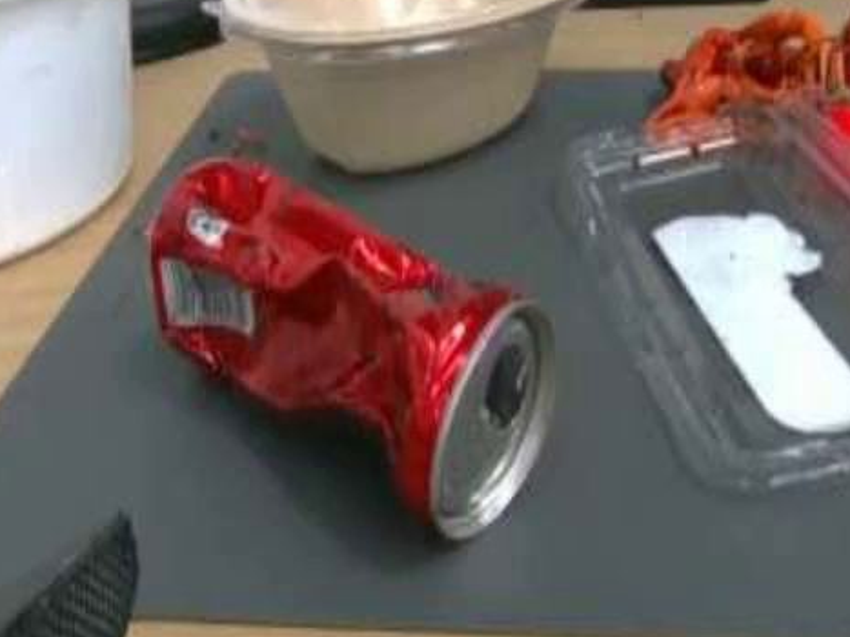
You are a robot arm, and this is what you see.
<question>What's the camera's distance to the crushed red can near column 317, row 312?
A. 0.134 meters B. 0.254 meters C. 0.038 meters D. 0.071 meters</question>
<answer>B.</answer>
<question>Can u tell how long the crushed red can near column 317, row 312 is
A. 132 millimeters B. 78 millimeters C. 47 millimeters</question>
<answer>A.</answer>
